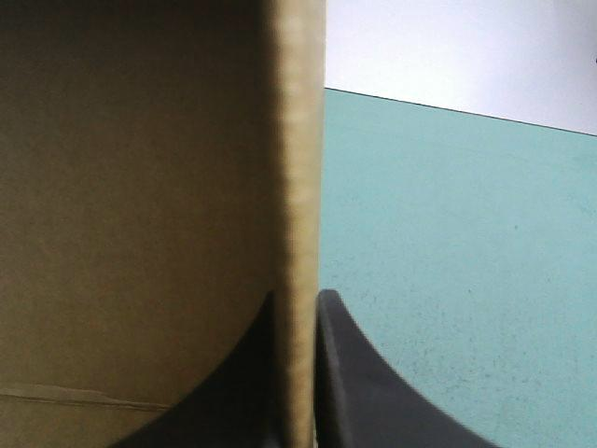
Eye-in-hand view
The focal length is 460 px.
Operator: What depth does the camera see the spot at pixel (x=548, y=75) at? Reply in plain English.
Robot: Looks like 0.585 meters.
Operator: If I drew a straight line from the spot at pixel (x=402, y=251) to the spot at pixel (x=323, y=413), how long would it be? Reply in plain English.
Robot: That's roughly 0.349 meters.
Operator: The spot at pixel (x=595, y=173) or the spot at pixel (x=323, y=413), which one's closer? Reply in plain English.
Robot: That's the spot at pixel (x=323, y=413).
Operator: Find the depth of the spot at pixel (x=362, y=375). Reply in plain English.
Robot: Around 0.080 meters.
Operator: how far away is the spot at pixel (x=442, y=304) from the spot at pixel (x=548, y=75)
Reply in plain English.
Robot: Approximately 0.364 meters.
